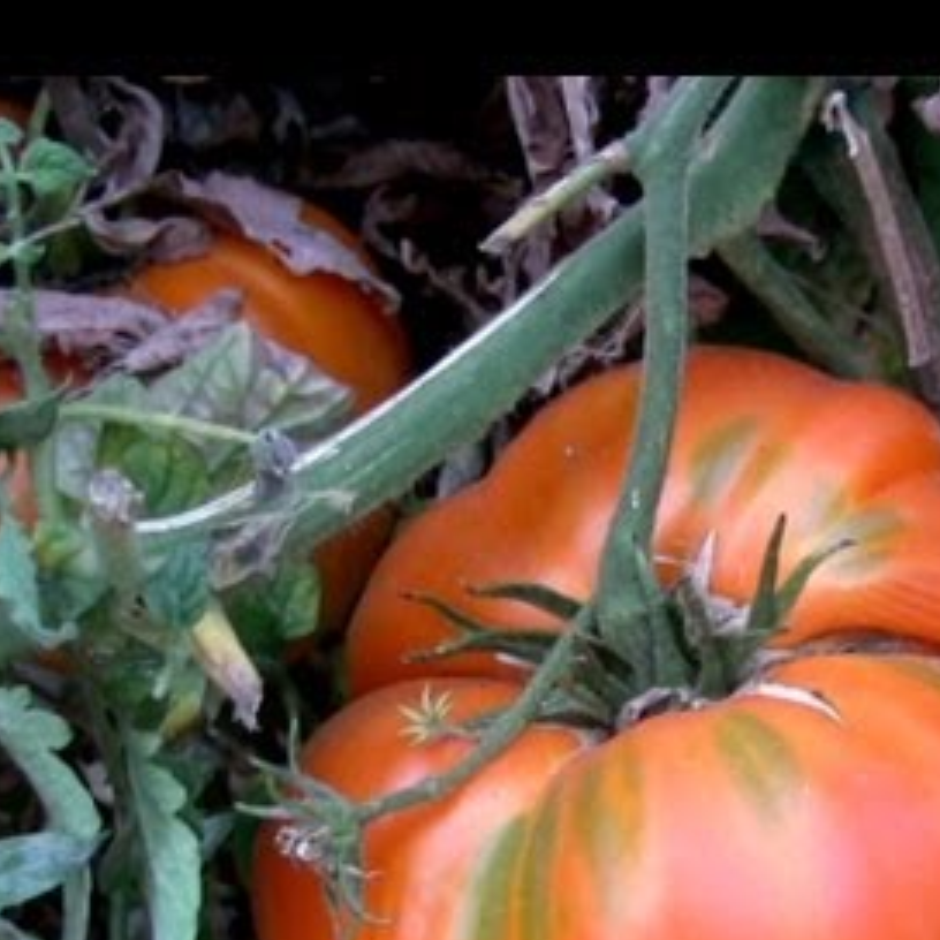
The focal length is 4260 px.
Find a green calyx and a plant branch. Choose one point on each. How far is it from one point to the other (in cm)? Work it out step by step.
Green calyx: at (658, 668), depth ≈ 59.7 cm
Plant branch: at (654, 406), depth ≈ 59.5 cm
Gap in the image plane ≈ 3.7 cm
Depth gap = 59.7 - 59.5 = 0.2 cm
Total distance = √(gap in the image plane² + depth gap²) = √(3.7² + 0.2²) = 3.7 cm
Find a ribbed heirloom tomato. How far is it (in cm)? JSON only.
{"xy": [699, 834], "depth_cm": 56.0}
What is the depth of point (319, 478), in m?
0.592
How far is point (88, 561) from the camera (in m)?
0.571
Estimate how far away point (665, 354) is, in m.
0.594
